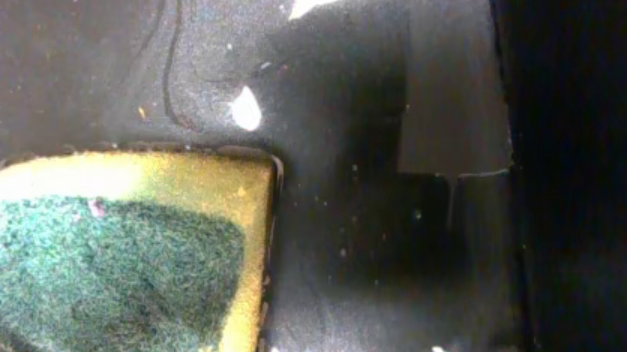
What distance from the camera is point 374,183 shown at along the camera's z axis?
4.01 inches

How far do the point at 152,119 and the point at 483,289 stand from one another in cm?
7.9

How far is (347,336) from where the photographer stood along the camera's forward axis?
110 millimetres

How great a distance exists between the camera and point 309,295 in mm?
108

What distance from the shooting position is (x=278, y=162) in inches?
4.00

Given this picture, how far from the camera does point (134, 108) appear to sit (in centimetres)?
10.0

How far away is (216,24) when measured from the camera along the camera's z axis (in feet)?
0.314

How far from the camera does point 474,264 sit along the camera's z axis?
0.345 ft

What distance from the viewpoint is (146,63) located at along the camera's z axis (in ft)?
0.321

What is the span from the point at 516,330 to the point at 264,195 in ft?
0.205

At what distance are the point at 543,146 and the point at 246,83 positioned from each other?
0.058 meters

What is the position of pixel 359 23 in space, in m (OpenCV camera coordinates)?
(0.008, -0.029, 0.095)

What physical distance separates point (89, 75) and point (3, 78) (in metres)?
0.019

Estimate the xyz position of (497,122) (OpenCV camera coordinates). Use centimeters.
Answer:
(3.5, -1.0, 9.9)
